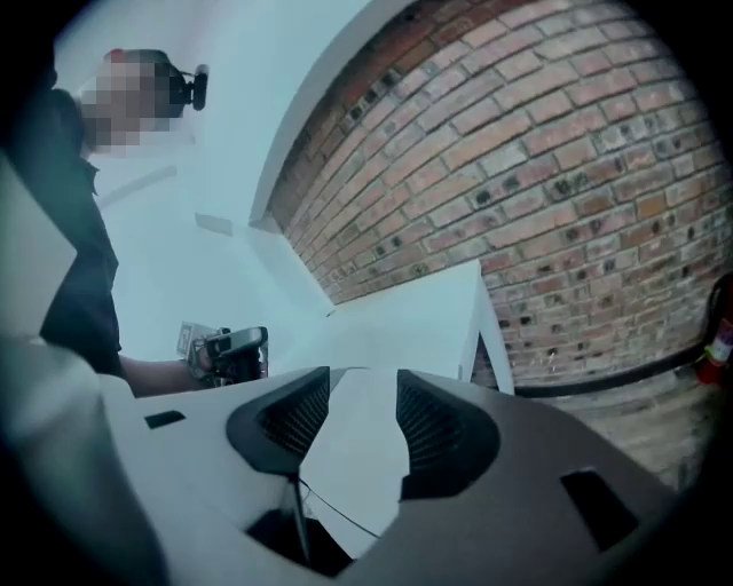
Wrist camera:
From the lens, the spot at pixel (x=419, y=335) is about thirty-two centimetres away.
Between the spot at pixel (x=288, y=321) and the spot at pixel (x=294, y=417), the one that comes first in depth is the spot at pixel (x=294, y=417).
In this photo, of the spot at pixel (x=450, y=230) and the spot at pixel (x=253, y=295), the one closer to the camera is the spot at pixel (x=450, y=230).
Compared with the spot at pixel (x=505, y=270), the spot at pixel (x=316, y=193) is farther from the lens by twenty-four centimetres.
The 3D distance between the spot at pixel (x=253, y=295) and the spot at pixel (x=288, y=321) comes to twenty-four centimetres.
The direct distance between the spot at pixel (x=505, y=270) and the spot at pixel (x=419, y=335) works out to thirty-three centimetres.
